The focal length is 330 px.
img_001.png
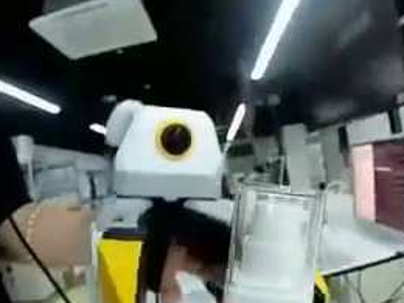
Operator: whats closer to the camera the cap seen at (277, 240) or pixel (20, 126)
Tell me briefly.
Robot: The cap seen at (277, 240).
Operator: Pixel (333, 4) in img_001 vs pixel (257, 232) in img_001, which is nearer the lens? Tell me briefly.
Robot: It's pixel (257, 232) in img_001.
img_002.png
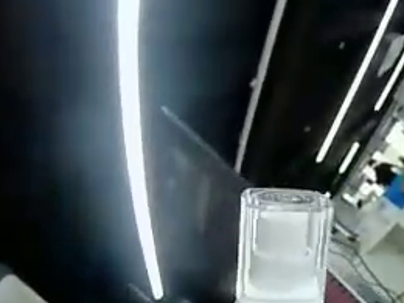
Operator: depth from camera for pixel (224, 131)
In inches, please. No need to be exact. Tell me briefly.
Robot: It's about 148 inches away.
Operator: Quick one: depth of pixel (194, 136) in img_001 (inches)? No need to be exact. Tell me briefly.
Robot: It's roughly 9 inches from the lens.
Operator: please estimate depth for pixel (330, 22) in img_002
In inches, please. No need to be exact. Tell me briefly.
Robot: 141 inches from the camera.
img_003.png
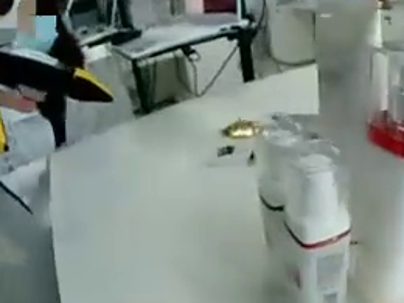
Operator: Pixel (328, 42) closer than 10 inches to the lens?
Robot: yes
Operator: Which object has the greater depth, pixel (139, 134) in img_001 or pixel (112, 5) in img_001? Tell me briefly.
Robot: Pixel (112, 5) in img_001.
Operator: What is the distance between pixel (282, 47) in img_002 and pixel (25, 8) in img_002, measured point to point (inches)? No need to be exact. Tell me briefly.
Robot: I'd say 104 inches.
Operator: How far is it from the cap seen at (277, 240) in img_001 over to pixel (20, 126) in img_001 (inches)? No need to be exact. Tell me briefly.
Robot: They're about 237 inches apart.
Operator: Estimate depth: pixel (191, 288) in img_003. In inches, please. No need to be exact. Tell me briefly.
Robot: Its depth is about 9 inches.
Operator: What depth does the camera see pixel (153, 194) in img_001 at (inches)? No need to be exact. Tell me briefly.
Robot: 8 inches or so.
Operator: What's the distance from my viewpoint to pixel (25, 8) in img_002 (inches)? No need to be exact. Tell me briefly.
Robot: Maybe 64 inches.
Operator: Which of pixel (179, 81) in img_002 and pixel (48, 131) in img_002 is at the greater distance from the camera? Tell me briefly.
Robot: Pixel (179, 81) in img_002, by depth.
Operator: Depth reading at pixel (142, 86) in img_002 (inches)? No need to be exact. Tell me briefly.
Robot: Maybe 87 inches.
